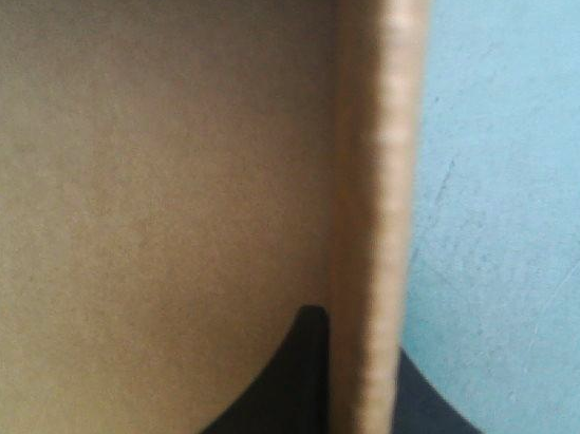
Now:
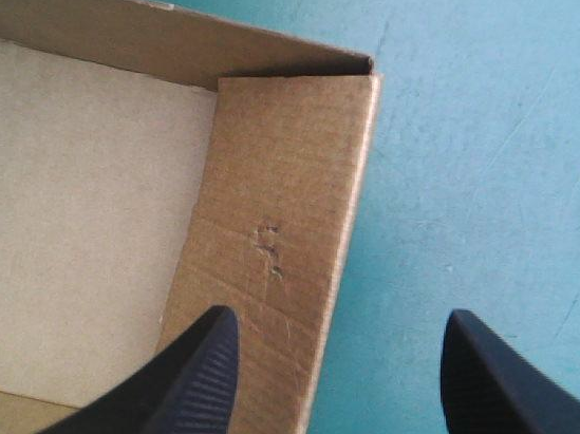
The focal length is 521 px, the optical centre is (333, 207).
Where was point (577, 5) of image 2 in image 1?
out of view
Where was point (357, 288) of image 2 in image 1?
hidden
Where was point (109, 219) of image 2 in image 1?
hidden
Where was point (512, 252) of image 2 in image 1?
[575, 387]
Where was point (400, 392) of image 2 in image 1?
out of view
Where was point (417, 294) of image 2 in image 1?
[479, 421]
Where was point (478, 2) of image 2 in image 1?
[539, 147]
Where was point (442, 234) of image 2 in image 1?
[504, 363]
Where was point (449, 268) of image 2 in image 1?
[511, 398]
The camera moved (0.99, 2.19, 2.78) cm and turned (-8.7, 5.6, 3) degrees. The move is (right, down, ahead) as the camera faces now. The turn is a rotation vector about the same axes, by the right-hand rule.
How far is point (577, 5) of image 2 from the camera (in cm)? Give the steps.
In image 1: out of view, so can't triangulate
Estimated depth ≈ 27.8 cm
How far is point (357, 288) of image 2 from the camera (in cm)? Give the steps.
In image 1: hidden, so can't triangulate
Estimated depth ≈ 27.9 cm
